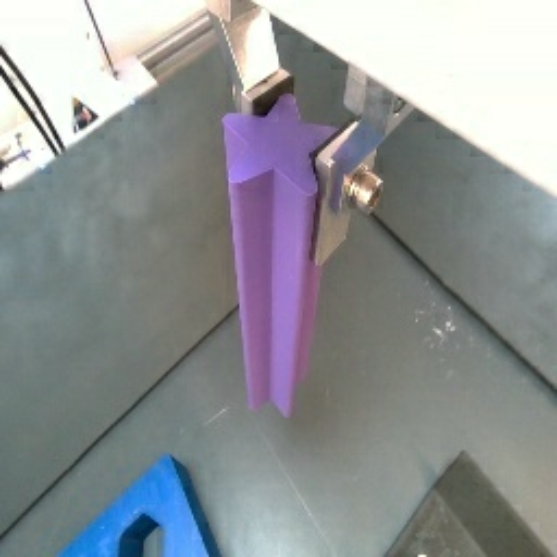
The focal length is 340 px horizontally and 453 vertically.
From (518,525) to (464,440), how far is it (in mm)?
70

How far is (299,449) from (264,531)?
0.067 m

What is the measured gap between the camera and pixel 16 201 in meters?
0.322

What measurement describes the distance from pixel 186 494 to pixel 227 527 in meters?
0.056

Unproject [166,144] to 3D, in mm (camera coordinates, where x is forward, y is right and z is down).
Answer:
(372, -115, -112)

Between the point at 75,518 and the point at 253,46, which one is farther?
the point at 75,518

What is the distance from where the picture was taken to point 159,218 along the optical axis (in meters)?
0.376

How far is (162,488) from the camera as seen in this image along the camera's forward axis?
301 millimetres

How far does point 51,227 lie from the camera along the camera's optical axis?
33.5cm

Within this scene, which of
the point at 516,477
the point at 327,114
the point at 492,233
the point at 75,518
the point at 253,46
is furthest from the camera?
the point at 327,114

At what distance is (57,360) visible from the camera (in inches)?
13.68

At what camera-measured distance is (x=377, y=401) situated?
1.193 feet

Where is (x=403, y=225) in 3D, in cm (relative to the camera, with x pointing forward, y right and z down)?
(43.9, 17.0, -5.4)

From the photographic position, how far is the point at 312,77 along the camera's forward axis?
439mm

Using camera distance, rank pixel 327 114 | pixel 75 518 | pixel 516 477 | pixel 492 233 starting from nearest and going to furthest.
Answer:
pixel 516 477, pixel 75 518, pixel 492 233, pixel 327 114

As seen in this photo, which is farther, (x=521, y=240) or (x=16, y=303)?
(x=521, y=240)

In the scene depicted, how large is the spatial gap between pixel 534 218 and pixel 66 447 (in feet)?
1.713

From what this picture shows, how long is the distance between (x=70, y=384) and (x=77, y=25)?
320mm

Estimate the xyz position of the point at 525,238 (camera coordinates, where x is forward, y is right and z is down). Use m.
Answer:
(0.354, 0.266, -0.034)

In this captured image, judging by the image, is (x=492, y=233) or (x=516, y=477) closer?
(x=516, y=477)

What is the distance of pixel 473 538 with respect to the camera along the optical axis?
29.8 centimetres

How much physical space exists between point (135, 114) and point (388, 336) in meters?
0.333

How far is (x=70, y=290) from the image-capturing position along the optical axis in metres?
0.347
